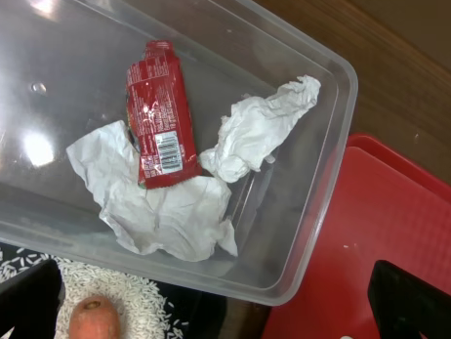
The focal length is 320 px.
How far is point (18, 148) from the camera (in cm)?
24.5
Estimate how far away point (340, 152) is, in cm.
23.3
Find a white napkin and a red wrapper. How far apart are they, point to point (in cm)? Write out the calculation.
White napkin: at (166, 218), depth: about 26.0 cm
Red wrapper: at (157, 109), depth: about 24.9 cm
Difference in the image plane: about 8.7 cm
Depth difference = 26.0 - 24.9 = 1.1 cm
Distance = sqrt(difference in the image plane^2 + depth difference^2) = sqrt(8.7^2 + 1.1^2) = 8.8 cm
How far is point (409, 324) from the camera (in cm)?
7.8
